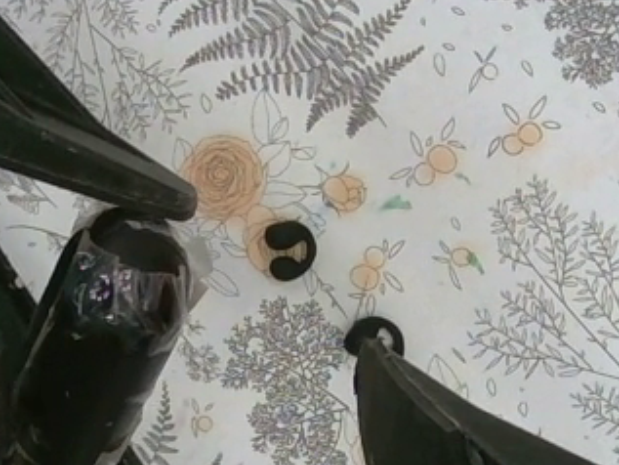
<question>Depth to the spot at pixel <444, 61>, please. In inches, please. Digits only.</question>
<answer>13.7</answer>
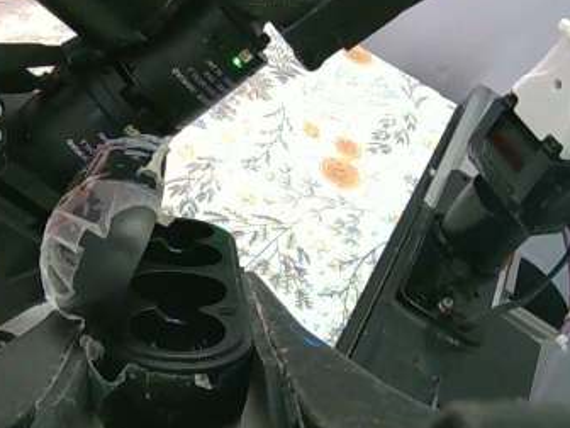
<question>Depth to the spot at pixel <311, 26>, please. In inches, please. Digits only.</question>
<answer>10.1</answer>
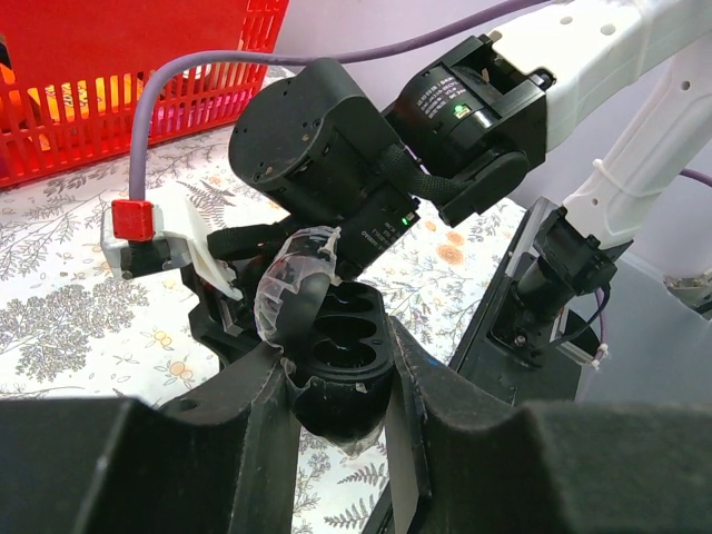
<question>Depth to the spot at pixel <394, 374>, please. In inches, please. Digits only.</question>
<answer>3.9</answer>
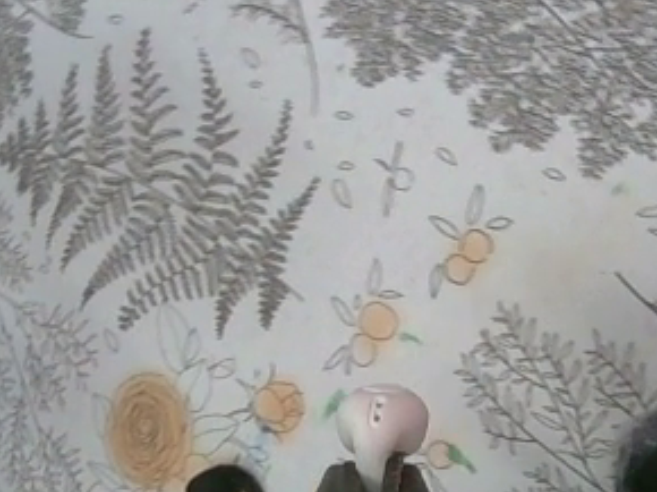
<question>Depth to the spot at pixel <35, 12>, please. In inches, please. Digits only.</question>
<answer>14.4</answer>
